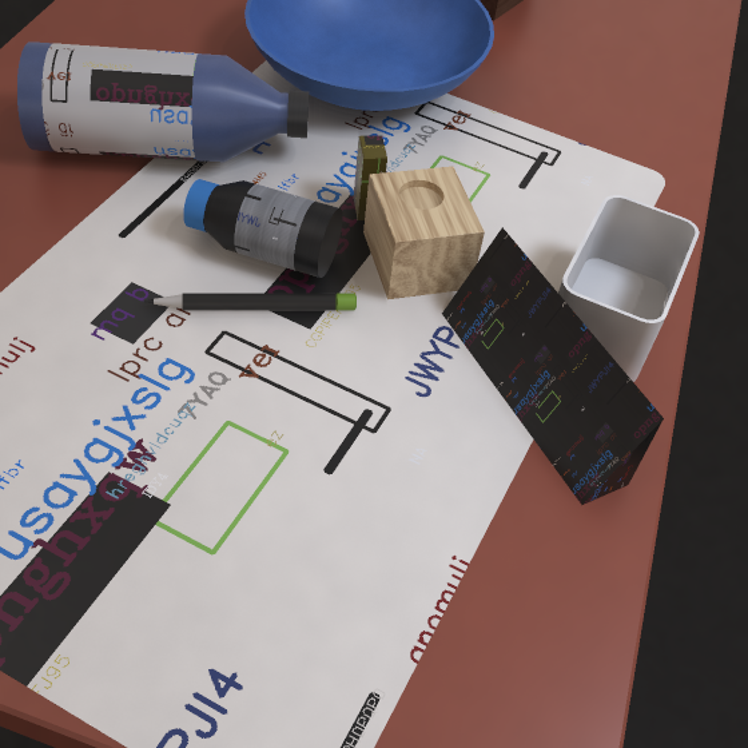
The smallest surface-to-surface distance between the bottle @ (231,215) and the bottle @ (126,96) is 3.3cm.
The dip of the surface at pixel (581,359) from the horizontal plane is 63°.
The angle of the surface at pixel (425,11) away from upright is 44°.
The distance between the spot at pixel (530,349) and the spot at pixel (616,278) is 11.4cm.
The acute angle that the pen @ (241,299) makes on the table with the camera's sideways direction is 4°.
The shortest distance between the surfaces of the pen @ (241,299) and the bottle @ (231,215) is 1.1cm.
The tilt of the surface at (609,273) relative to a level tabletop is 0°.
